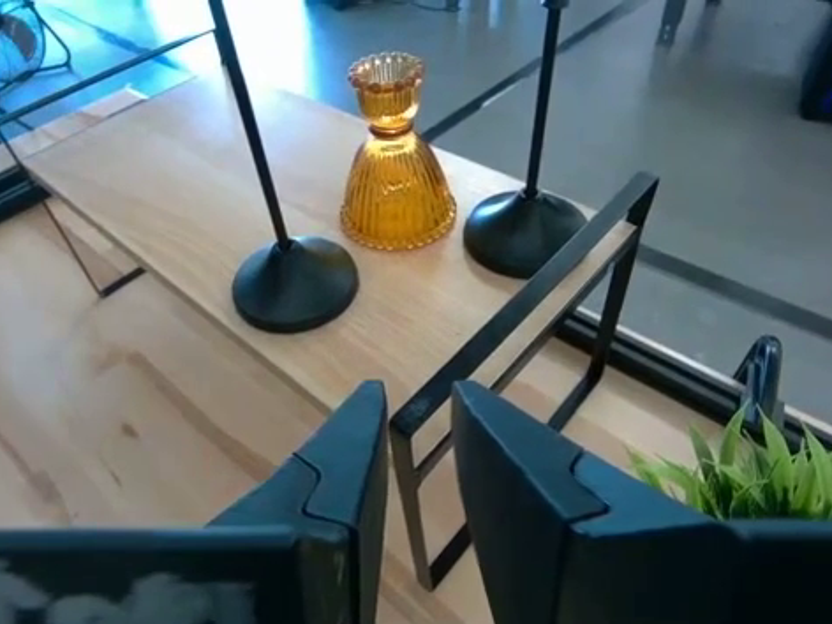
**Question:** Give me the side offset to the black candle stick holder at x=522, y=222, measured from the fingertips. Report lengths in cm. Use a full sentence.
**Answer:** The lateral offset of the black candle stick holder at x=522, y=222 from the gripper fingertips is 6.7 cm to the right.

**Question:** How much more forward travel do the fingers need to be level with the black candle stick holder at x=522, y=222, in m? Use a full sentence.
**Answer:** Measured along the approach axis, the fingertips are short of the black candle stick holder at x=522, y=222 by 0.206 m.

